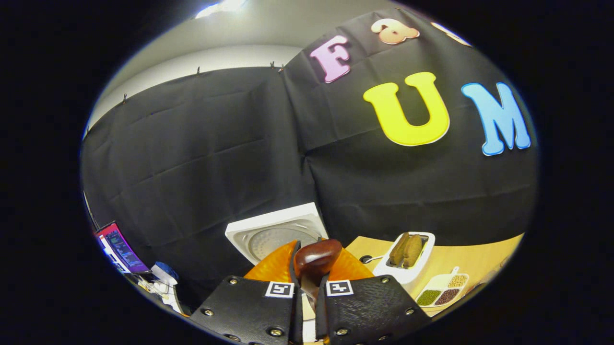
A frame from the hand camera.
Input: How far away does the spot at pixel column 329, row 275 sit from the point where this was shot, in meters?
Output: ~0.077 meters
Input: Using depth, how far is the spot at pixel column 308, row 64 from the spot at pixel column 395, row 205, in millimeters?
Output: ~1030 millimeters
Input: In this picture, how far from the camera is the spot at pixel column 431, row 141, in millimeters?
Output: ~428 millimeters
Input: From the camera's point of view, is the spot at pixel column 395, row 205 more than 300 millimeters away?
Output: yes
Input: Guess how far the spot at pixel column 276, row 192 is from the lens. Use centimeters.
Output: ~95.3 centimeters
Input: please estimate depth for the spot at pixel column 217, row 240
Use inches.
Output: ~30.8 inches
